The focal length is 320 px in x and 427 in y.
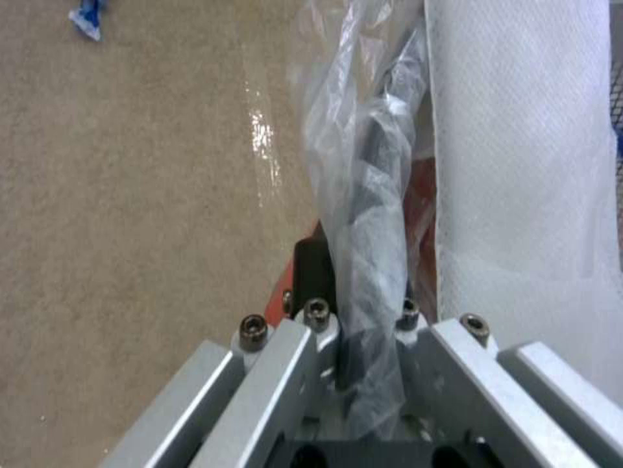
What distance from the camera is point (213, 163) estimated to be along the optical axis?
0.515 m

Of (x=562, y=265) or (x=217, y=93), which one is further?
(x=217, y=93)

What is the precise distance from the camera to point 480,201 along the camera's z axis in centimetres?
10.0

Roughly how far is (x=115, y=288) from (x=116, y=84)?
26.6 cm

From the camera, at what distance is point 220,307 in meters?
0.444

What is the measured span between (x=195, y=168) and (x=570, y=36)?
1.589ft

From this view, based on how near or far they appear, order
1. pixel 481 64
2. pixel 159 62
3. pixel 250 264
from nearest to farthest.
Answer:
1. pixel 481 64
2. pixel 250 264
3. pixel 159 62

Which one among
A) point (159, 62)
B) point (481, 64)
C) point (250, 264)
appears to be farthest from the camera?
point (159, 62)

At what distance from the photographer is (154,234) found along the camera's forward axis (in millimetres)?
454

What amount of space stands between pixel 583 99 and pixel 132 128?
55.4 cm

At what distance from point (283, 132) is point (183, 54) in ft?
0.696

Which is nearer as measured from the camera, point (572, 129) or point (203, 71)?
point (572, 129)

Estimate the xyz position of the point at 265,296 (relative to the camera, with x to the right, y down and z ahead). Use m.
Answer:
(-0.066, 0.071, 0.464)

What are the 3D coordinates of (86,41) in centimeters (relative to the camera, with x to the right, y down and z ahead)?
(-38.3, -24.2, 53.7)

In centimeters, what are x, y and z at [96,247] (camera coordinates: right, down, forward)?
(-29.3, 1.7, 43.0)

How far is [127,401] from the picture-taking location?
1.250 ft

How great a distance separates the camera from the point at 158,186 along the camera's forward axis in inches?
18.90

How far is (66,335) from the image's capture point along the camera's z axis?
0.388m

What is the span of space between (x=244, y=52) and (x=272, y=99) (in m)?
0.095

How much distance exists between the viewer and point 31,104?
47.8 centimetres

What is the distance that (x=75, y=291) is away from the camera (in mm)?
407

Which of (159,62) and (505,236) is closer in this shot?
(505,236)

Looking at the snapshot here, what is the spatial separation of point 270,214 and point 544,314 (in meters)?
0.430
